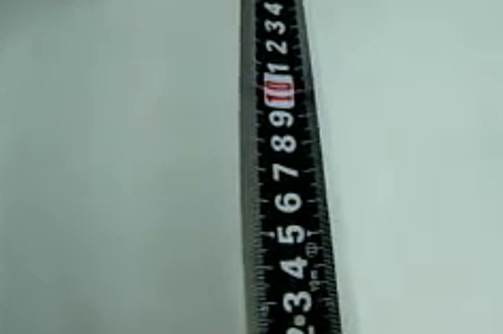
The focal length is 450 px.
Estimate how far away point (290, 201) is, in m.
0.132
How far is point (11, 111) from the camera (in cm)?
16.2
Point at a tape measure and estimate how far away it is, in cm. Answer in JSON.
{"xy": [290, 256], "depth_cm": 12.3}
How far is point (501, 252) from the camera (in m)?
0.142
